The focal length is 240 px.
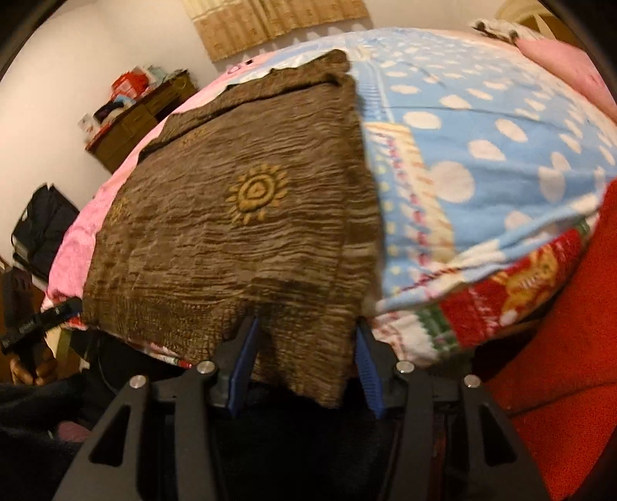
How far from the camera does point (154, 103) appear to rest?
1376 mm

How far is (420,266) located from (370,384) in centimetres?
6.4

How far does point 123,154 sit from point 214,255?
6.721 ft

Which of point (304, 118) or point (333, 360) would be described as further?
point (304, 118)

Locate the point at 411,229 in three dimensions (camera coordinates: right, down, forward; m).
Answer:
(0.059, -0.019, 0.116)

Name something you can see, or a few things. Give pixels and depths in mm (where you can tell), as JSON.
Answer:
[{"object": "red cloth", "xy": [559, 366]}, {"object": "blue dotted blanket", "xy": [482, 135], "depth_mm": 118}]

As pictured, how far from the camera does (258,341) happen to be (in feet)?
0.367

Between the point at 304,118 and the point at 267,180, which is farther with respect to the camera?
the point at 304,118

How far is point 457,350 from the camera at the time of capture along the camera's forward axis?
0.087 m

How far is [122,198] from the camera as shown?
277mm

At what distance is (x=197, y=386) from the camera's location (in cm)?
6.3

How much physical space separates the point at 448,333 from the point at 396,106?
0.187m

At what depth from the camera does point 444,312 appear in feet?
0.309

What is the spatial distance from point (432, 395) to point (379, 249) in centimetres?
7.8

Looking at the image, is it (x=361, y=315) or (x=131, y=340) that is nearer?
(x=361, y=315)

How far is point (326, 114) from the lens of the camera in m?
0.171

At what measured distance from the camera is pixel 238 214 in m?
0.153

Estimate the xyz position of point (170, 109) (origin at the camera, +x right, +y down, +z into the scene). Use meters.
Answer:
(-1.236, -1.464, 1.624)
